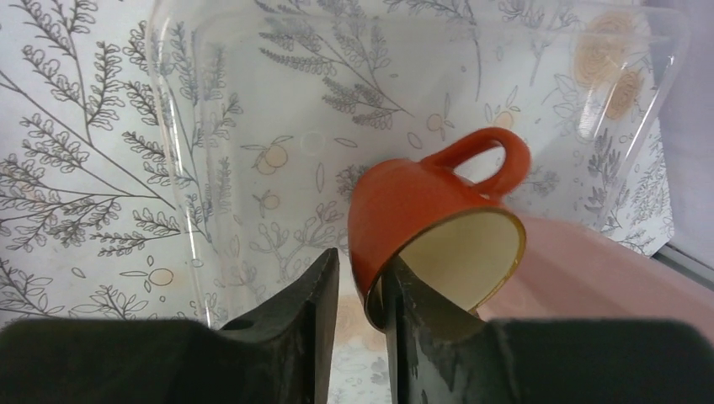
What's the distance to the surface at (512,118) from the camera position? Roughly 0.184 metres.
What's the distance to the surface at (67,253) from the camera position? Roughly 0.130 metres.
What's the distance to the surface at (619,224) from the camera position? Roughly 0.285 metres.
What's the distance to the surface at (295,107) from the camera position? Roughly 0.137 metres.
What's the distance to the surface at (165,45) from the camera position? Roughly 0.111 metres.
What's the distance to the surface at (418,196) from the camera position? Roughly 0.122 metres.
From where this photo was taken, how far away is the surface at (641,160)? Roughly 0.252 metres from the viewpoint.
